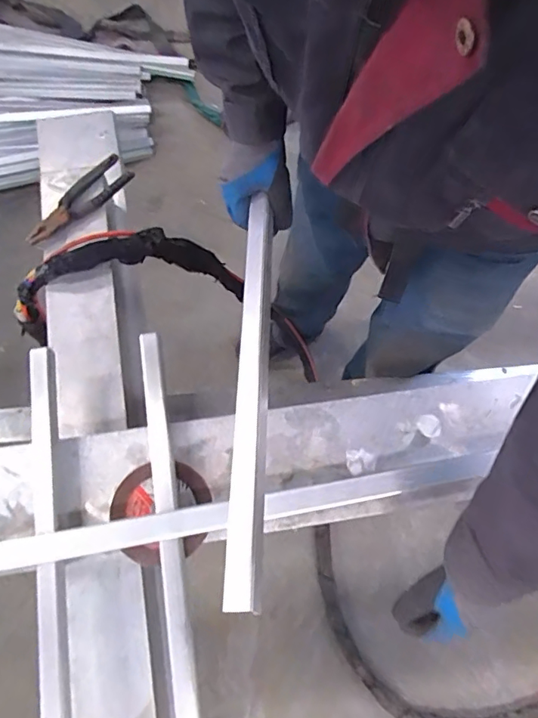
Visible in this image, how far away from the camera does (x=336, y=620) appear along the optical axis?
119.2 cm

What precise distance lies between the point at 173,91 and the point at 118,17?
1.321 feet

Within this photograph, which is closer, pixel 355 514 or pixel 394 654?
pixel 355 514

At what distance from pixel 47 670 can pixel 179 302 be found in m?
0.921

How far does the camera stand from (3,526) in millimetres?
620

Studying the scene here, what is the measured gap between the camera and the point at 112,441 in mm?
651

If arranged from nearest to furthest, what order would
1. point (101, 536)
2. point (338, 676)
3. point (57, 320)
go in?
1. point (101, 536)
2. point (57, 320)
3. point (338, 676)

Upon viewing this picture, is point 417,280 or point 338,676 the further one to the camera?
point 338,676

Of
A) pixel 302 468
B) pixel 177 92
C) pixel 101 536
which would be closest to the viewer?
pixel 101 536

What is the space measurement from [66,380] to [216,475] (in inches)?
10.17

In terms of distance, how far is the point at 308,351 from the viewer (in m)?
1.357

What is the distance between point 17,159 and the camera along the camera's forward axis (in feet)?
7.215

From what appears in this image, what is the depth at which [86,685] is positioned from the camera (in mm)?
596

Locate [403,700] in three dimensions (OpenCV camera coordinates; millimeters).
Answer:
(298, 761, 1137)

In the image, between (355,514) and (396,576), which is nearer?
(355,514)

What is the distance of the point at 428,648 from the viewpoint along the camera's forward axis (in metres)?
1.185

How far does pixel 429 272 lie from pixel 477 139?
1.261 feet

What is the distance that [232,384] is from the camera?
1330 millimetres

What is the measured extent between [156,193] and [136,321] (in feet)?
2.833

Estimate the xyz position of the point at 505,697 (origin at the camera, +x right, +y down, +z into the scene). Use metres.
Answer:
(0.528, 0.754, 1.140)

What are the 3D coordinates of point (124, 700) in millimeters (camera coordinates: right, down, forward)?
(-169, 397, 594)

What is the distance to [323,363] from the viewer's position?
1.384 metres

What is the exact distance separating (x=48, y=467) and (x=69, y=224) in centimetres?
39.5
